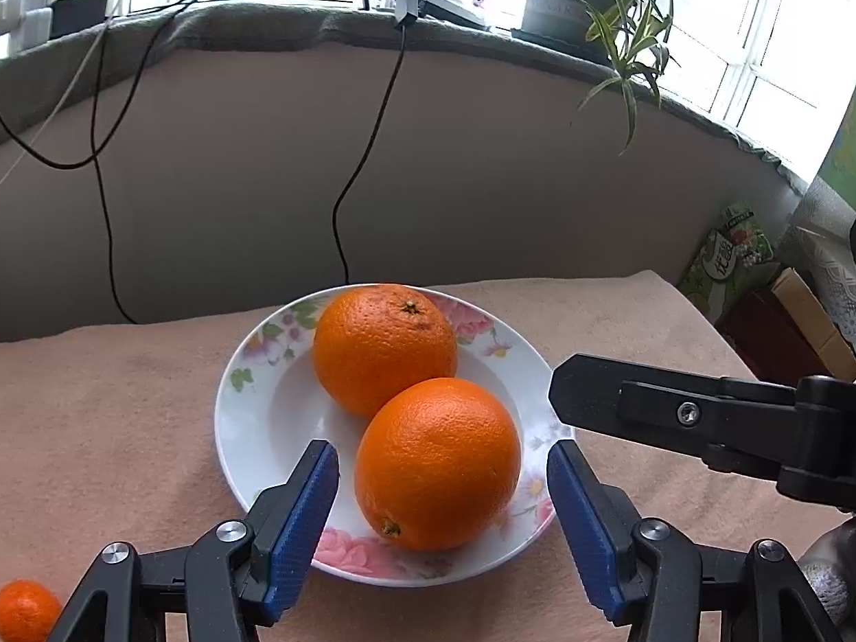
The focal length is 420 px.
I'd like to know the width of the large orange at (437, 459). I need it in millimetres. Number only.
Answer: 69
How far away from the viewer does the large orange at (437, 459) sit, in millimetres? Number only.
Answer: 139
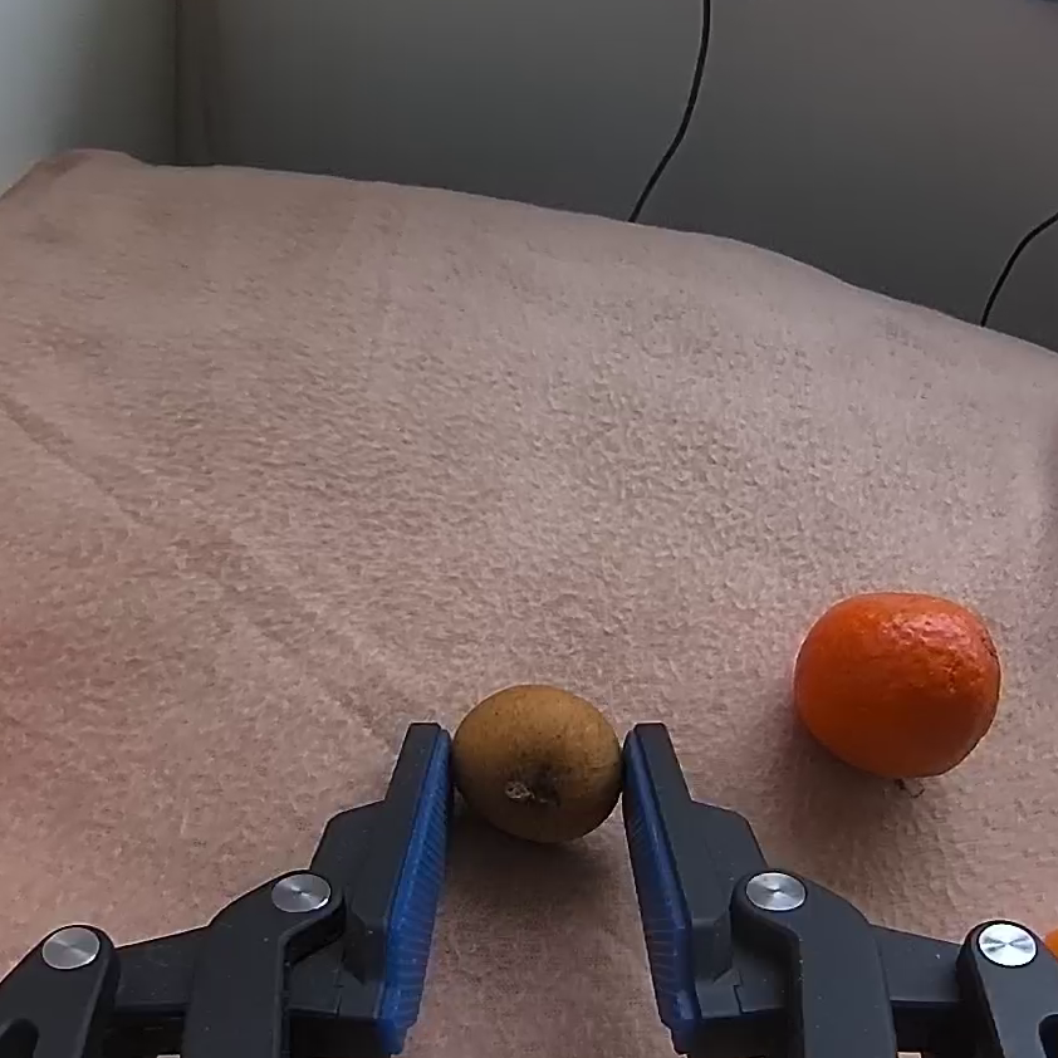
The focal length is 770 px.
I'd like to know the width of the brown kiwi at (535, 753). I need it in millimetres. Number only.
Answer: 26
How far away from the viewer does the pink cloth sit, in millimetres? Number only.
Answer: 160
